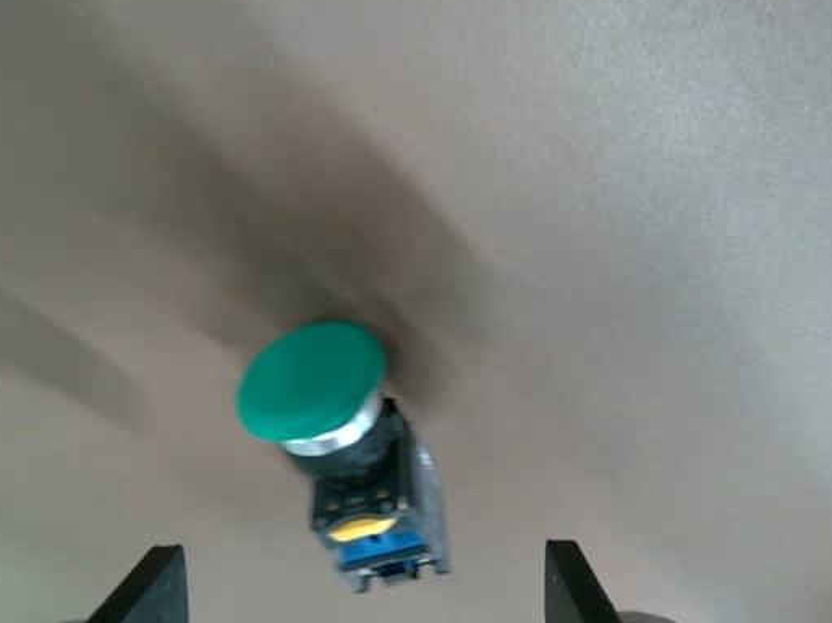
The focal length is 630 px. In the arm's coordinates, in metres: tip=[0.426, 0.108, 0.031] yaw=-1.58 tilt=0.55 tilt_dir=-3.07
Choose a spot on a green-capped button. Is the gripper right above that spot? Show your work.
Green-capped button: at (311, 379)
Going straight down, the gripper lands at: (368, 541)
Offset right in the picture ≈ -0.011 m
Offset up in the picture ≈ 0.045 m
Picture right, in the arm's axes = (cos(yaw), sin(yaw)) = (cos(-1.58), sin(-1.58)) = (-0.009, -1.000)
Picture up, in the arm's axes = (-sin(yaw), cos(yaw)) = (1.000, -0.009)
Move = offset right × picture right + offset up × picture up = -0.011 × (-0.009, -1.000) + 0.045 × (1.000, -0.009) = (0.045, 0.011) m
New position = tip + move = (0.426, 0.108) + (0.045, 0.011) = (0.471, 0.119) m
Distance to move = √(0.045² + 0.011²) = 0.046 m
Lined up (within 0.02 m)? 0.046 ≥ 0.02, so no
